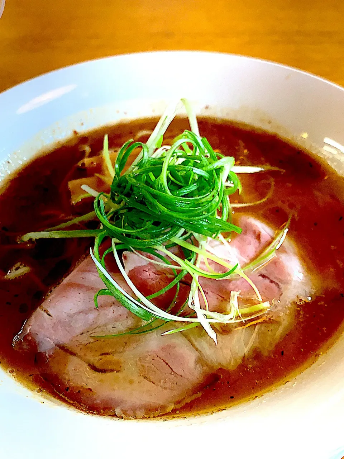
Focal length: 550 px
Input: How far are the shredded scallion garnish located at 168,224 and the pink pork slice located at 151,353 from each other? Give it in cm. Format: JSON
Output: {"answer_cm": 5.2}
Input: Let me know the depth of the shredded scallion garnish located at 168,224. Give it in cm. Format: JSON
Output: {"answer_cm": 21.1}
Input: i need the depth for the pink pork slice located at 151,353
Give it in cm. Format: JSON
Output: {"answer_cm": 21.7}
